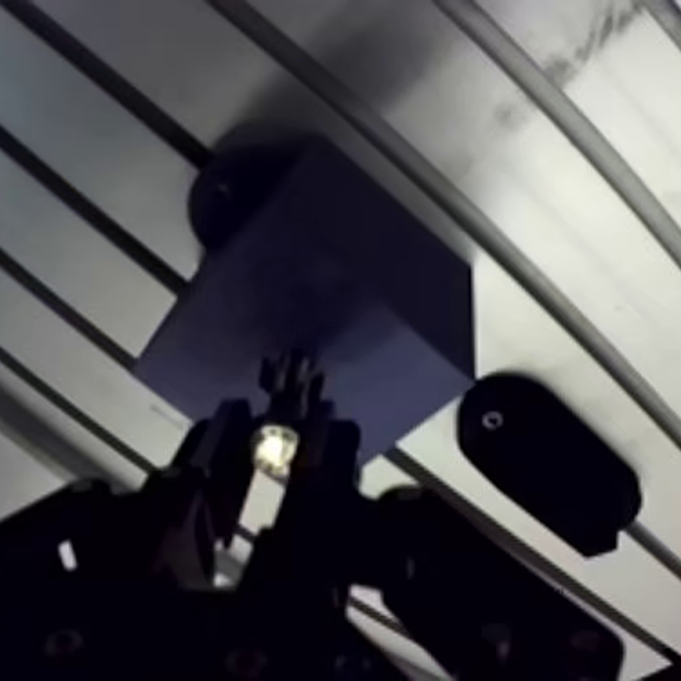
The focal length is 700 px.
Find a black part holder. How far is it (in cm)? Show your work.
Location: (547, 462)
Opposite edges: (512, 501), (586, 421)
Span in the image = sqrt((586 - 512)^2 + (501 - 421)^2) = 109 px
Physical span: about 4.6 cm
Depth = focal length * physical span / span in the image = 700 * 4.6 / 109 = 29.5 cm
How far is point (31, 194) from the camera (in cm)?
24.4
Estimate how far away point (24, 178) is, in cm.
24.0
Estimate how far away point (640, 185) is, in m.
0.233
